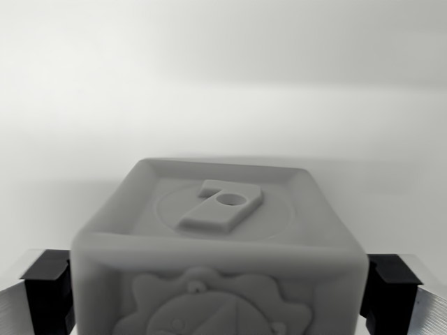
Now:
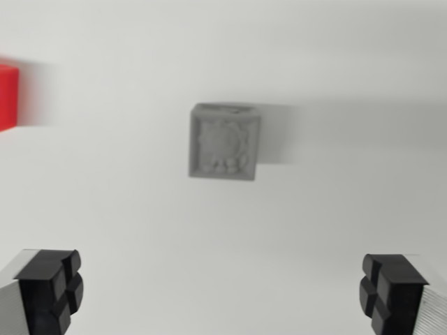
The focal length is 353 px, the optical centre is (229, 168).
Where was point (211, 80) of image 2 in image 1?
[182, 93]
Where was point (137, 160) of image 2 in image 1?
out of view
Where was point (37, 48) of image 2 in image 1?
out of view
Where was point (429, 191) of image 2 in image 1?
out of view
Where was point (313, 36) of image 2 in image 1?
out of view
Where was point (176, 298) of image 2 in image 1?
out of view
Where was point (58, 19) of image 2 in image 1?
out of view
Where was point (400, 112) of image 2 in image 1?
out of view
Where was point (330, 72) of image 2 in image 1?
out of view
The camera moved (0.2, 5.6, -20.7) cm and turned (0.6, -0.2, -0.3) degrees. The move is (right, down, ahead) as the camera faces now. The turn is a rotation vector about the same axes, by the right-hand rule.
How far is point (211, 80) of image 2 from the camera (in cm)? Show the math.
In image 1: (182, 93)
Lens distortion: small
Corrected for the turn = (182, 93) rotated by (-0.6, 0.2, 0.3) degrees = (184, 97)
Parallax in x = 184 - 211 = -27 px
Pixels from centre = 184 - 229 = -45 px
Depth = (focal length · move right - pixels from centre · move ahead) / parallax = (353 · 0.2 - (-45) · (-20.7)) / (-27) = (70.6 - 931.5) / (-27) = -860.9 / (-27) = 31.9 cm
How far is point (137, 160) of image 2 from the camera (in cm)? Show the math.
In image 1: out of view, so can't triangulate
Depth by eye ≈ 33.3 cm
